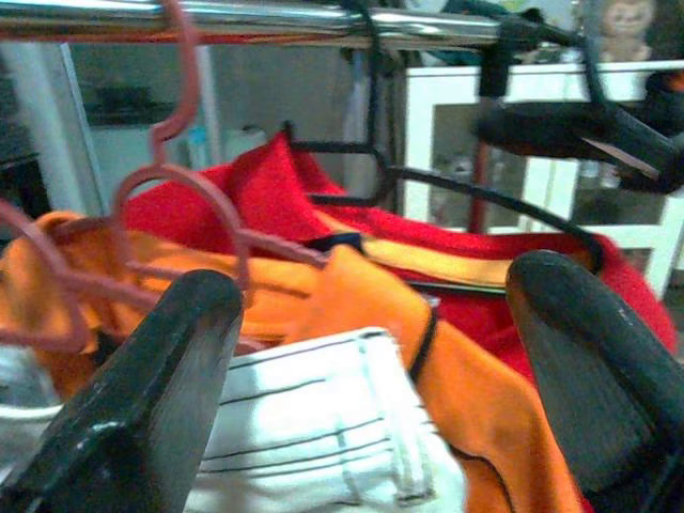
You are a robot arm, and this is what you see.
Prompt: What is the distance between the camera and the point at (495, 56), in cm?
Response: 27.6

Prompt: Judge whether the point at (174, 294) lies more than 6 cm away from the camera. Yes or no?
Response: Yes.

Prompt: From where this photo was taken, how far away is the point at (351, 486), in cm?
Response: 12.6

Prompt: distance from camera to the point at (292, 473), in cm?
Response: 12.8

